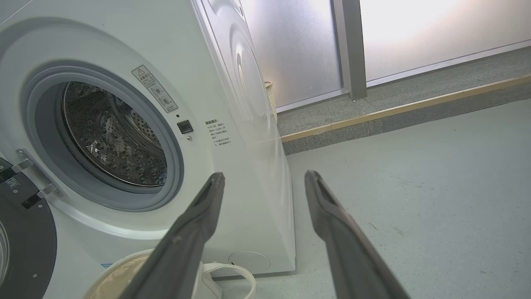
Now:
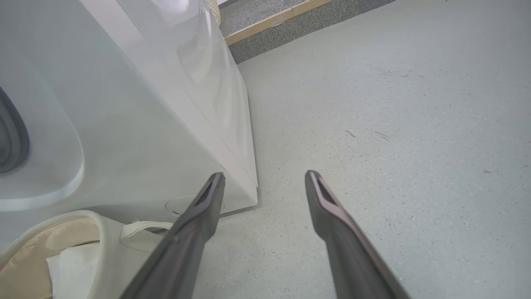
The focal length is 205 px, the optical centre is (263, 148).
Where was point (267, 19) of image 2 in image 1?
[312, 129]
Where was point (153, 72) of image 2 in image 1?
[262, 172]
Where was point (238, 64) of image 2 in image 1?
[286, 155]
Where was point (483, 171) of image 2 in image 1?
[479, 271]
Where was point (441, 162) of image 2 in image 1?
[445, 259]
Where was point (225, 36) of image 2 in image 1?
[280, 136]
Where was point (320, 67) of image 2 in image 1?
[350, 168]
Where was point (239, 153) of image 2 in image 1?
[287, 226]
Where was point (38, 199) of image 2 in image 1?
[151, 231]
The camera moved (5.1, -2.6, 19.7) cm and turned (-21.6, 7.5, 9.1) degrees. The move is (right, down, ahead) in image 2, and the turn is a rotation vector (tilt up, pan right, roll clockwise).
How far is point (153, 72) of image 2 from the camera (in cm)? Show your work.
Same point in image 1: (262, 172)
Lens distortion: small
Corrected for the turn = (262, 172) rotated by (21.6, -7.5, -9.1) degrees = (232, 96)
Shift in x = 232 - 153 = 79 px
Pixels from centre = 232 - 263 = -31 px
Depth = (focal length * move right - pixels from centre * move ahead) / shift = (205 * 5.1 - (-31) * 19.7) / 79 = (1045.5 - (-610.7)) / 79 = 1656.2 / 79 = 21.0 cm
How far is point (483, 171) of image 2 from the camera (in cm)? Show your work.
Same point in image 1: (479, 271)
Lens distortion: too large to triangulate
Depth by eye ~ 34.6 cm
